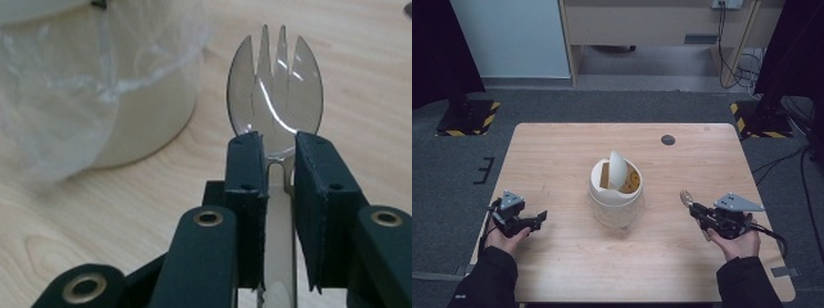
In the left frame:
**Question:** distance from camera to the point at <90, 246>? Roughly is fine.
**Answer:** Roughly 23 centimeters.

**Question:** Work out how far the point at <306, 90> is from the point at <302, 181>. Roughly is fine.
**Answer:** Roughly 7 centimeters.

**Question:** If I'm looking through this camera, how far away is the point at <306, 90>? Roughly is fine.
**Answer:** Roughly 15 centimeters.

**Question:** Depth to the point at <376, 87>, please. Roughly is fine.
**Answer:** Roughly 28 centimeters.

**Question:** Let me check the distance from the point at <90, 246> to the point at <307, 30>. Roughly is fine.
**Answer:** Roughly 27 centimeters.

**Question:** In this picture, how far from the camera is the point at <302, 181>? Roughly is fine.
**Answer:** Roughly 9 centimeters.

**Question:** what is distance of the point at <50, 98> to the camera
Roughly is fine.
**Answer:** Roughly 20 centimeters.

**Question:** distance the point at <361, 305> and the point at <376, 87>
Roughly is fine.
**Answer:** Roughly 25 centimeters.

